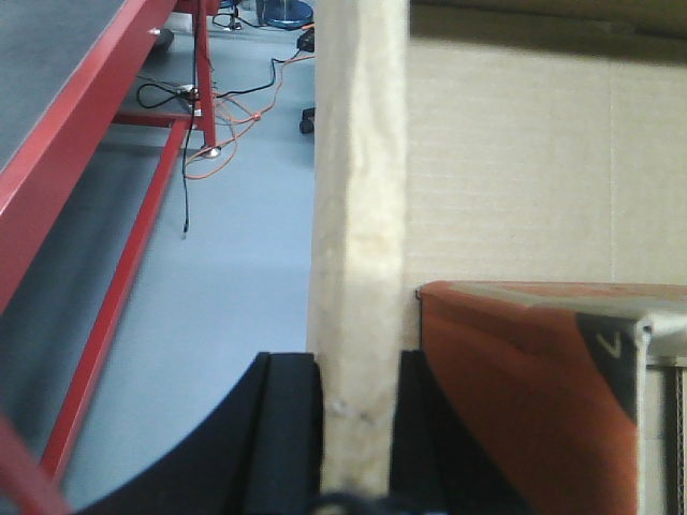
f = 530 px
Input: What's the depth of the spot at pixel (440, 56) in this frame?
Output: Around 0.28 m.
Input: Which one is more in the foreground, the spot at pixel (204, 209) or the spot at pixel (514, 227)?
Output: The spot at pixel (514, 227) is the nearer one.
Input: Distance to the spot at pixel (220, 319) exceeds distance to the spot at pixel (452, 468) by how much?
Output: By about 1.40 m.
Input: Camera distance of the spot at pixel (67, 335)?
Output: About 1.48 m from the camera.
